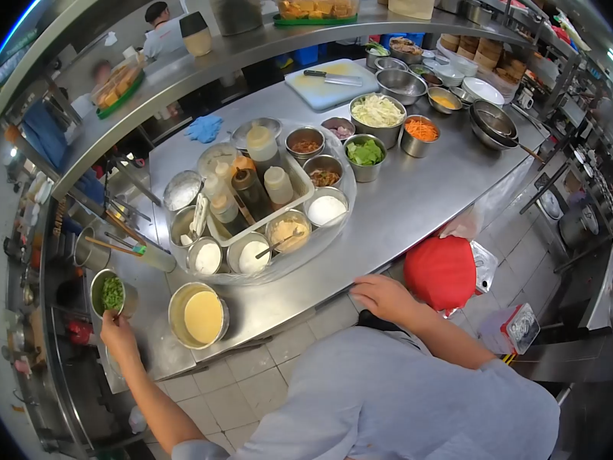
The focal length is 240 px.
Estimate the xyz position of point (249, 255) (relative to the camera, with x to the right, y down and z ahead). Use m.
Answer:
(-0.165, 0.073, 0.666)

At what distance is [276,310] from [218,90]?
202.5cm

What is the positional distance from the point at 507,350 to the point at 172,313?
1752 millimetres

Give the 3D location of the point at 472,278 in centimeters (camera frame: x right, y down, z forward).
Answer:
(82.7, 23.8, 94.7)

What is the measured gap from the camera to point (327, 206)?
66.6cm

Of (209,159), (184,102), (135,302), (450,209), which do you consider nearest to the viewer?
(135,302)

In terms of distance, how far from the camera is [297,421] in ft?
0.712

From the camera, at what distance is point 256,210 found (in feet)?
2.185

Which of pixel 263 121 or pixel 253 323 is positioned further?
pixel 263 121

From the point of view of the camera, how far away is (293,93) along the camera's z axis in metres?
1.012

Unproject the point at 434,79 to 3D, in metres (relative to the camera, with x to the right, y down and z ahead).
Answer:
(0.644, -0.772, 0.889)

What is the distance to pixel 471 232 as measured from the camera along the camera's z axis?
96.3cm

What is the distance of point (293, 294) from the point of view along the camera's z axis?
2.142ft

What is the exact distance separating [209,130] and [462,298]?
1.402m

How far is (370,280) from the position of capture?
0.495m

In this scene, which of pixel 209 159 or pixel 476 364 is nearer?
pixel 476 364

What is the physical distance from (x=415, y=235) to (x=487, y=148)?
0.608m

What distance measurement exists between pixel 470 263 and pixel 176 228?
131.5cm

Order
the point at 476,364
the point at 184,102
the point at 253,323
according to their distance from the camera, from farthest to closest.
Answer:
the point at 184,102 > the point at 253,323 > the point at 476,364

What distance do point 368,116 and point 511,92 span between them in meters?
1.199

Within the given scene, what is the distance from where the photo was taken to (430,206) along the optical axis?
0.719 metres

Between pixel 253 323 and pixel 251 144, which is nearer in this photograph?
pixel 251 144

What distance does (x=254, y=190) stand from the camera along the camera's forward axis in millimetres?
597
